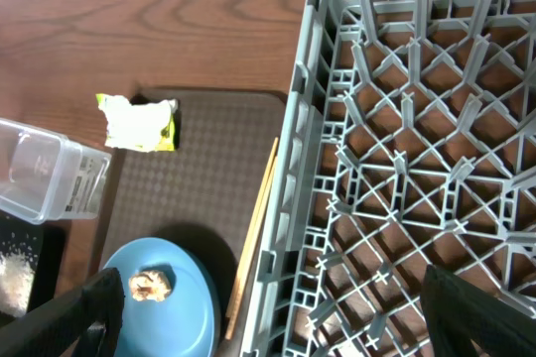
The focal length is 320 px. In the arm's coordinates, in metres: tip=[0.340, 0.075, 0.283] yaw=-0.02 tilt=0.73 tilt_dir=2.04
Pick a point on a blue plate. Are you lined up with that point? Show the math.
Blue plate: pixel (171, 327)
Where the gripper would land if it went straight down: (376, 258)
Gap right in the picture ≈ -0.277 m
Gap up in the picture ≈ -0.102 m
Picture right, in the arm's axes = (cos(yaw), sin(yaw)) = (cos(-0.02), sin(-0.02)) = (1.000, -0.020)
Picture up, in the arm's axes = (-sin(yaw), cos(yaw)) = (0.020, 1.000)
Move = gap right × picture right + gap up × picture up = -0.277 × (1.000, -0.020) + (-0.102) × (0.020, 1.000) = (-0.279, -0.096) m
Goal = tip + move = (0.340, 0.075) + (-0.279, -0.096) = (0.061, -0.021) m
Distance to move = √((-0.279)² + (-0.096)²) = 0.295 m
Lined up (within 0.02 m)? 0.295 ≥ 0.02, so no
